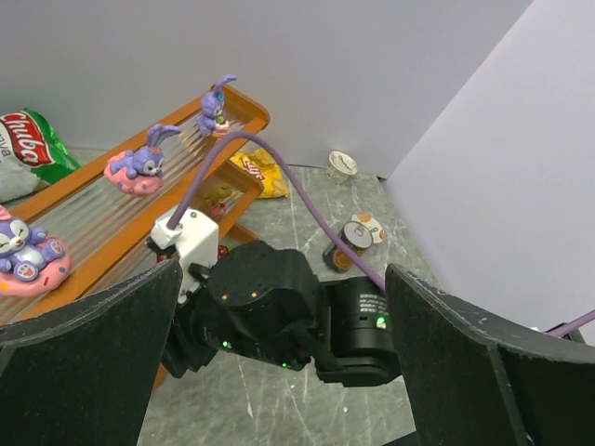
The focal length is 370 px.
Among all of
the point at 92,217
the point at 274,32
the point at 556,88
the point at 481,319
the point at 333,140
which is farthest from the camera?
the point at 333,140

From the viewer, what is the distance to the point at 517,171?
2.794ft

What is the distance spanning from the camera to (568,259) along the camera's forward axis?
76.2 cm

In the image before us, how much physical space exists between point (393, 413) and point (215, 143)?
585 mm

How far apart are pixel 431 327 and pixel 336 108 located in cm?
88.9

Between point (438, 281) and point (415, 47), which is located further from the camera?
point (438, 281)

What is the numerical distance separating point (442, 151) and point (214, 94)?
0.761m

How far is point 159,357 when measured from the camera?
0.420 ft

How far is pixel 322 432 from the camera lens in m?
0.611

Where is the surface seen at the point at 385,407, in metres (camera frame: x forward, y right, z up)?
(0.687, 0.169, -0.346)

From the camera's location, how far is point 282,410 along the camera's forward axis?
607 mm

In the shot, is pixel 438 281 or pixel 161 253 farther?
pixel 438 281

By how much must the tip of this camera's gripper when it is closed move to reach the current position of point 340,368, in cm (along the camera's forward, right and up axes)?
(12.6, 4.0, -9.1)

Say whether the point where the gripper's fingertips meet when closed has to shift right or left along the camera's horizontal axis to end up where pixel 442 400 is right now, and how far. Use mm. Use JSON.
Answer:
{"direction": "right", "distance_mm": 42}

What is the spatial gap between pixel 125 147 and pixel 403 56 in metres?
0.683

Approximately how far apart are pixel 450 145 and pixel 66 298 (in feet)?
3.222

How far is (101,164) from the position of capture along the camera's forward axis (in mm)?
399

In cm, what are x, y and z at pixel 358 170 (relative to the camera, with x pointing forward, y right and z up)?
(116.1, 19.8, 17.5)

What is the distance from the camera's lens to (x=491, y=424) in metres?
0.069

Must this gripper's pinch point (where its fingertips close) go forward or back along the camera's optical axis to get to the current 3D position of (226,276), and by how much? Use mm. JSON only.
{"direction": "forward", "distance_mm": 115}

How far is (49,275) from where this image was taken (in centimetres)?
29.5

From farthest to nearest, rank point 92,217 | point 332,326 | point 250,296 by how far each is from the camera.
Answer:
point 92,217
point 332,326
point 250,296

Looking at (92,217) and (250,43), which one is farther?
(250,43)

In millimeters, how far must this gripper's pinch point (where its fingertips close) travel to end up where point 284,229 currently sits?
725

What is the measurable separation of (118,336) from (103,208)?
324mm

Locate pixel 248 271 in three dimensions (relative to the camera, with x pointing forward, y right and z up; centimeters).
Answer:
(26.2, -3.4, -3.3)

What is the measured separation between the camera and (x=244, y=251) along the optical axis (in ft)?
0.904
